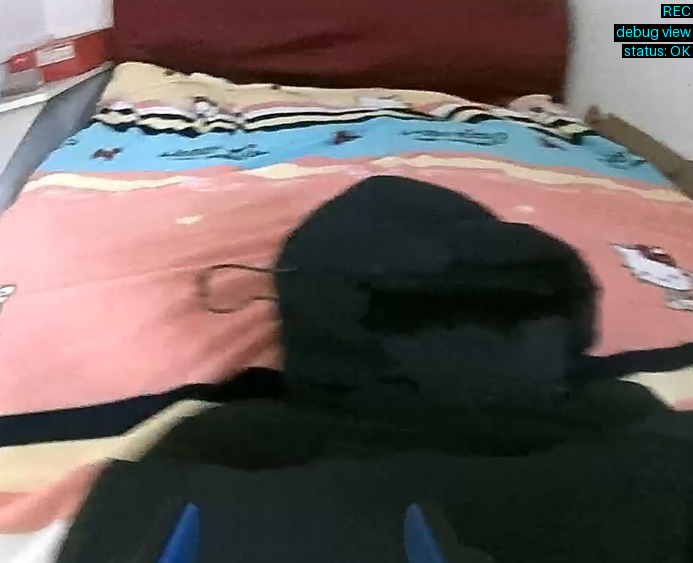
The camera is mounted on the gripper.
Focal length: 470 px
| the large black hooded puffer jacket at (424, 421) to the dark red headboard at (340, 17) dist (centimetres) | 132.2 |
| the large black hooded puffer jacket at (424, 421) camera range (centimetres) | 30.1 |
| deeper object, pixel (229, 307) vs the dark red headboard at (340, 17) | dark red headboard at (340, 17) |
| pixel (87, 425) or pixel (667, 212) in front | pixel (87, 425) |
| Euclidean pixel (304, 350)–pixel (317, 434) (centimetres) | 6.4 |
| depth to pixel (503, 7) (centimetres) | 131.5 |
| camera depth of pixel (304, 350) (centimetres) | 32.3 |
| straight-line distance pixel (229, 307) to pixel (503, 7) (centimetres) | 145.0 |
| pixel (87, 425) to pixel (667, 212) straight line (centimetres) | 110.9 |
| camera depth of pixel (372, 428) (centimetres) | 28.9 |
